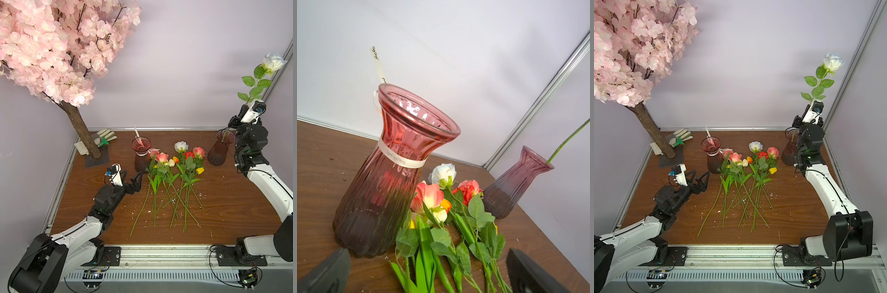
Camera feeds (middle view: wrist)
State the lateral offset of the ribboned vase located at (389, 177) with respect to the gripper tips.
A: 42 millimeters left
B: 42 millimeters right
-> A
